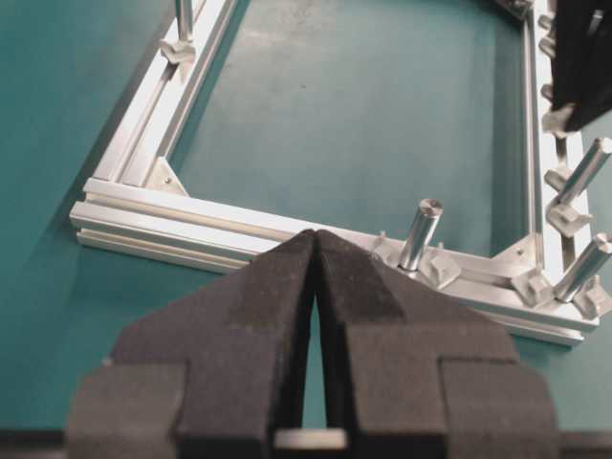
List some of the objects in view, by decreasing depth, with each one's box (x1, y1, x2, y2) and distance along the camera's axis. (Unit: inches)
silver metal rod: [175, 0, 193, 42]; 16.9 in
silver aluminum frame: [70, 0, 600, 345]; 13.9 in
gray plastic clip: [419, 248, 462, 290]; 13.2 in
gray plastic clip: [573, 275, 612, 319]; 13.1 in
silver metal rod: [558, 138, 612, 205]; 13.1 in
gray plastic clip: [511, 268, 555, 308]; 13.1 in
silver metal rod: [399, 199, 444, 271]; 11.7 in
silver metal rod: [554, 233, 612, 302]; 11.6 in

